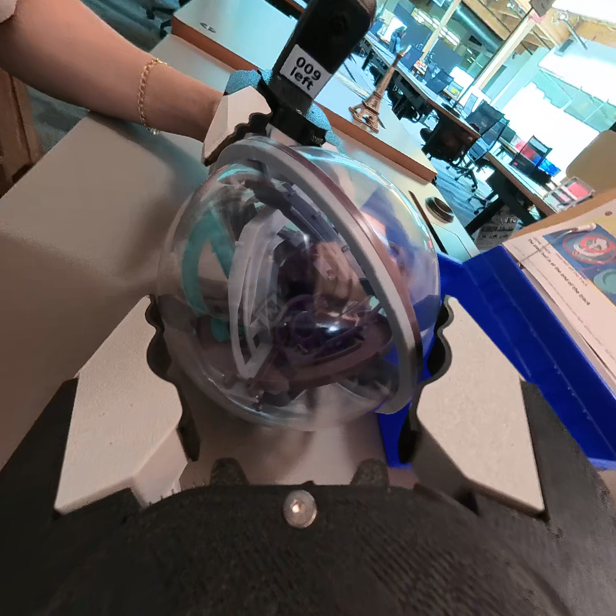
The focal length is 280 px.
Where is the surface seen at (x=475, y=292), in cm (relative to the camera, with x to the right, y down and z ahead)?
(23.6, -2.2, 41.1)

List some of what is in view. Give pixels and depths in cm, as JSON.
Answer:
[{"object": "illustrated sheet", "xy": [584, 276], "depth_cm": 34.4}]

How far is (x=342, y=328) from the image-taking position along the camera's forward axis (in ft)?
0.357

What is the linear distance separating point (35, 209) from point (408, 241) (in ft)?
0.874

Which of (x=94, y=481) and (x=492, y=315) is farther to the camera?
(x=492, y=315)

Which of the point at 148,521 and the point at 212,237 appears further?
the point at 212,237

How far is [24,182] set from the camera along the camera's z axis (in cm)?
21.6

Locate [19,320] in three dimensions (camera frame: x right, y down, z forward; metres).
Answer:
(-0.171, 0.007, 0.163)

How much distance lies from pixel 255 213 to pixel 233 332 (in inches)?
1.89

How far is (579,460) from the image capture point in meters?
0.063

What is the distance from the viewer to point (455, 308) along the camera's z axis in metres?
0.113

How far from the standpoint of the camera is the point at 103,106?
28.7 cm

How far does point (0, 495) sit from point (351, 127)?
2.851 feet

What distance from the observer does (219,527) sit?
4.6 cm

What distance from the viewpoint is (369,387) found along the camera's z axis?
0.116m

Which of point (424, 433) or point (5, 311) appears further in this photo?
point (5, 311)

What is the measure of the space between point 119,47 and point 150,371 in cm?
35.3

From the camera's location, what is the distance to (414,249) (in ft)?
0.391
